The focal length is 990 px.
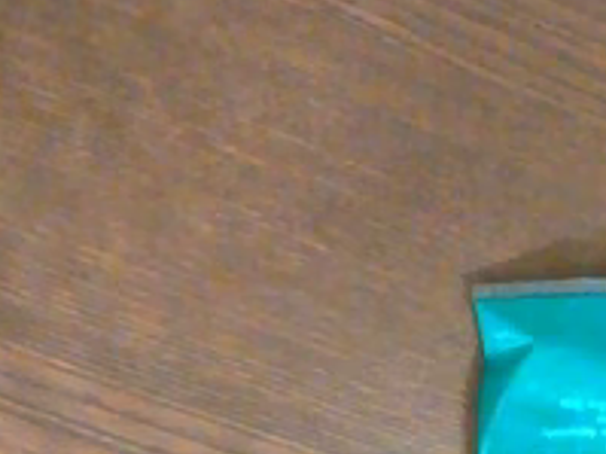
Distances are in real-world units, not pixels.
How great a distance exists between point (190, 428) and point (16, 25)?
0.148 meters

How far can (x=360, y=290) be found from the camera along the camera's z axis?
0.340 m

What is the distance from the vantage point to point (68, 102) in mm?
335

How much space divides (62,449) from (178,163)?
0.335 feet

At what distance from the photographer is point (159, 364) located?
33.7 cm

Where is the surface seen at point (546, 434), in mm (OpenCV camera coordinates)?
(80, 67, 330)

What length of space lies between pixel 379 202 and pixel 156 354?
9.1 centimetres

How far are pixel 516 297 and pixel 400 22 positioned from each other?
10.2 cm

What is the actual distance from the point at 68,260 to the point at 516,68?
16.7cm

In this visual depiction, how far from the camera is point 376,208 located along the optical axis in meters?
0.339

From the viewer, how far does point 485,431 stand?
333 mm

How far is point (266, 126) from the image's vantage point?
0.338 meters

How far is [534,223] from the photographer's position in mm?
341

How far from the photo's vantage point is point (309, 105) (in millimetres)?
338

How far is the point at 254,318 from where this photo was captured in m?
0.338

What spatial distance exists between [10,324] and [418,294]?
137mm

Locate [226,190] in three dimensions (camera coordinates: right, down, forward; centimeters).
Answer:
(-2.6, -1.3, 33.8)

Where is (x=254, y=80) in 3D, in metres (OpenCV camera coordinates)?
(-0.017, -0.051, 0.337)
